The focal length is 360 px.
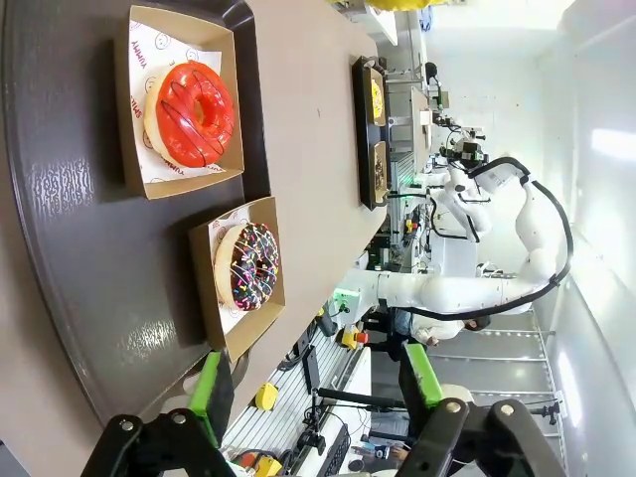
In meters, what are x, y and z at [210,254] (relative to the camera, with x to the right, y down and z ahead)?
(-0.092, 0.010, 0.297)

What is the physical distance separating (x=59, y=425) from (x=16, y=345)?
0.230 feet

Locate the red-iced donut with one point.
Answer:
[191,113]

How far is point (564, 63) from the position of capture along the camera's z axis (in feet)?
10.283

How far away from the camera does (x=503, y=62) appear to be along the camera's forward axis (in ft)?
12.980

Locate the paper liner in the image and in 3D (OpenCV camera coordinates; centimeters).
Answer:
[152, 60], at (-13.8, -15.2, 25.1)

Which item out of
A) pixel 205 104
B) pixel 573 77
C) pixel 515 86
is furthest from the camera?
pixel 515 86

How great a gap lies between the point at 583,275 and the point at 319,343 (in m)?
3.423

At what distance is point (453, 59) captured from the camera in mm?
4231

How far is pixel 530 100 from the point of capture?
3998 mm

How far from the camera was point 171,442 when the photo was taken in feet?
0.271

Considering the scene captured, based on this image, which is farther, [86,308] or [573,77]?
[573,77]

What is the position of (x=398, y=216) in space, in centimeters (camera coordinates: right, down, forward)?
(60.2, -20.2, 262.7)

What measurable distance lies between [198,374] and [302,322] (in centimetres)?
26.7

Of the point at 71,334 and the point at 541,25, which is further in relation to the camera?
the point at 541,25

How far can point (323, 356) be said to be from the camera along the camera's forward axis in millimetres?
1119

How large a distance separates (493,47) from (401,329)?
12.312 ft

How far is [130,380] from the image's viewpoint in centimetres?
25.5

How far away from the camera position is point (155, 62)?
25.5 cm
